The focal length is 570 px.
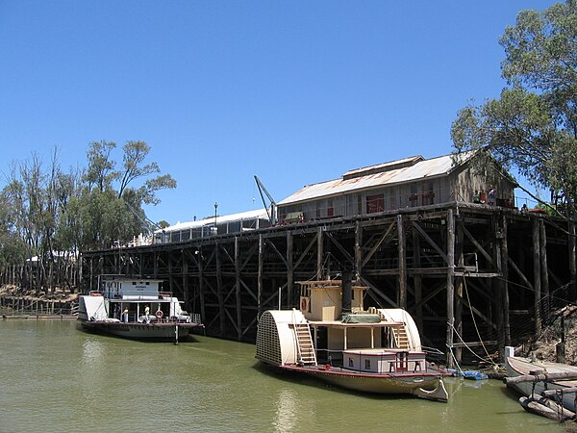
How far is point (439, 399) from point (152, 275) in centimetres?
3982

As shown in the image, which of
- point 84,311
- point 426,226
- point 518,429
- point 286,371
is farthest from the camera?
point 84,311

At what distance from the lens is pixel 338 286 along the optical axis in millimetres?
27766

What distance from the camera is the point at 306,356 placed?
25.9m

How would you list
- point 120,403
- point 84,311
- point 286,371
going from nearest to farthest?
1. point 120,403
2. point 286,371
3. point 84,311

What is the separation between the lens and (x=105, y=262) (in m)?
71.9

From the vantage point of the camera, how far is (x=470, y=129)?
107 feet

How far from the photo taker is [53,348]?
1507 inches

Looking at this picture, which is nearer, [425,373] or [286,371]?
[425,373]

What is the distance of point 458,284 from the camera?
2955cm

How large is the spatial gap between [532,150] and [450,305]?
11244 millimetres

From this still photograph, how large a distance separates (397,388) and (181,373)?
1207 cm

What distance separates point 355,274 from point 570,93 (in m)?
15.4

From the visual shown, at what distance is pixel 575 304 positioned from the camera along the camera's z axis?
31.4 metres

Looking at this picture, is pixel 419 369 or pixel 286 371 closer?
pixel 419 369

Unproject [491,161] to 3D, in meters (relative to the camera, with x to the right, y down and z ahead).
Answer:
(12.27, -3.33, 34.41)

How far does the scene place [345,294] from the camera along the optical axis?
90.6 feet

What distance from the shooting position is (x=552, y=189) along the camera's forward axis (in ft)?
103

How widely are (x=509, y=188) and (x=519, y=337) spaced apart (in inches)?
438

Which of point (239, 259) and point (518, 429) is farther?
point (239, 259)

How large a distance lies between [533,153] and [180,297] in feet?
120

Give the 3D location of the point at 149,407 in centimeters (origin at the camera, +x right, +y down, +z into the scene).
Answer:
(-535, 736, 2198)

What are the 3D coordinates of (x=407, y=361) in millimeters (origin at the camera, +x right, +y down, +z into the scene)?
(4729, 5763, 22719)
